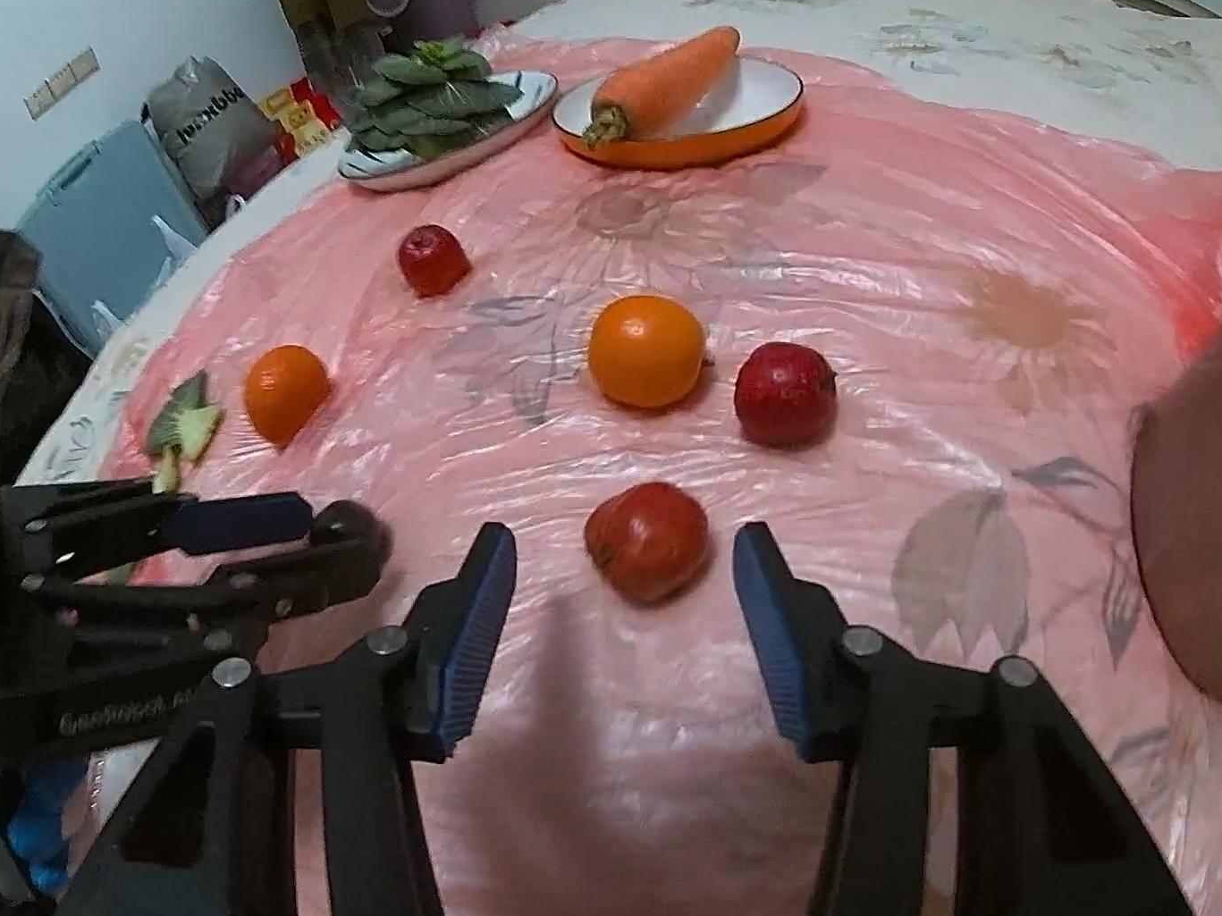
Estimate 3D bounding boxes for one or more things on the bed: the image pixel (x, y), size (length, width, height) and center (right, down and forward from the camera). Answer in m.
1. dark red round fruit: [651, 541], [0.030, 0.026, 0.022], [0.011, 0.025, 0.147] m
2. dark red round fruit: [785, 396], [0.030, 0.025, 0.020], [0.054, -0.018, 0.164] m
3. orange fruit: [644, 351], [0.038, 0.029, 0.024], [0.013, -0.034, 0.183] m

